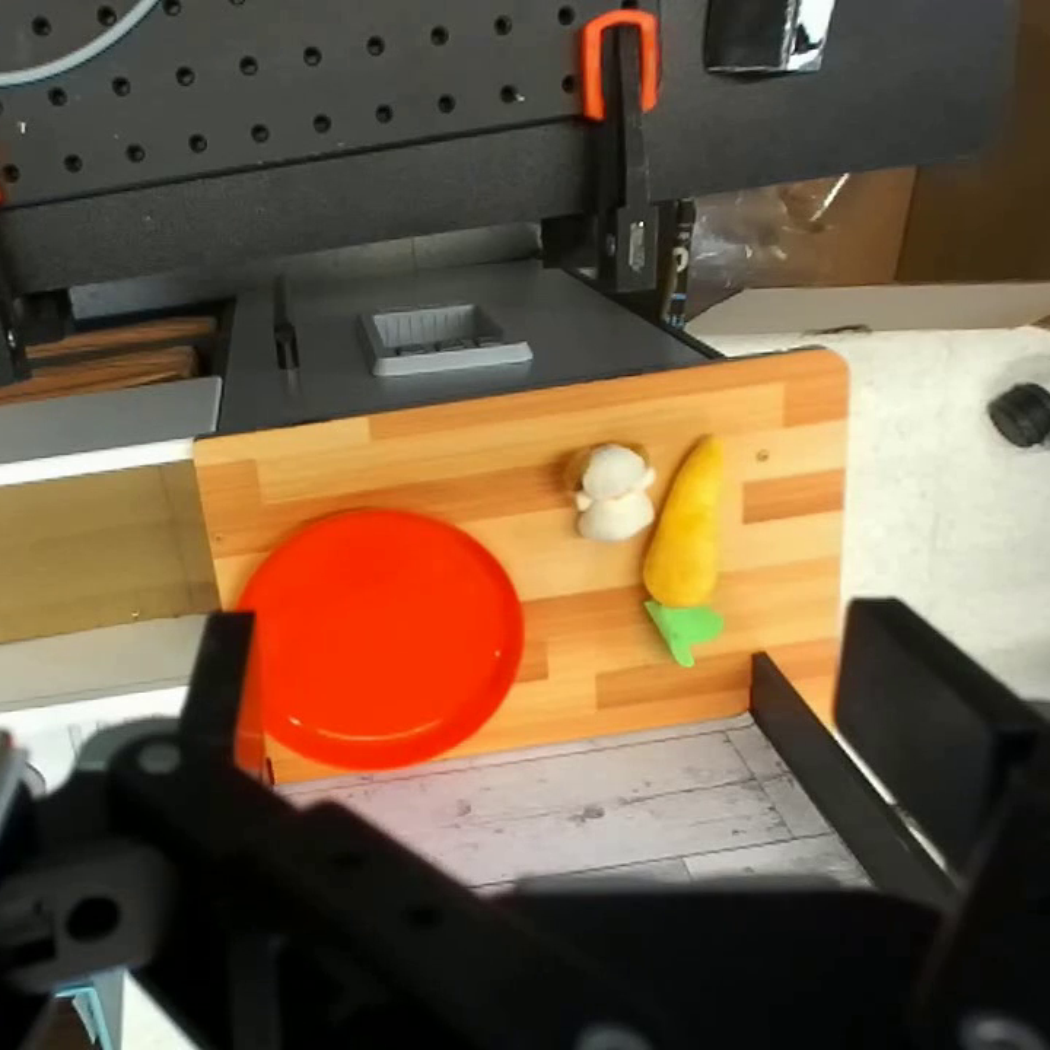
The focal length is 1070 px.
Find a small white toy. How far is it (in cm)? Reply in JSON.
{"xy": [614, 493], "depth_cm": 62.8}
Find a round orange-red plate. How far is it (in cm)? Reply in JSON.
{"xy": [384, 633], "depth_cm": 69.1}
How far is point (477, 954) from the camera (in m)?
0.078
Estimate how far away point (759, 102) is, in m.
0.458
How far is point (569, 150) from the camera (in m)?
0.458
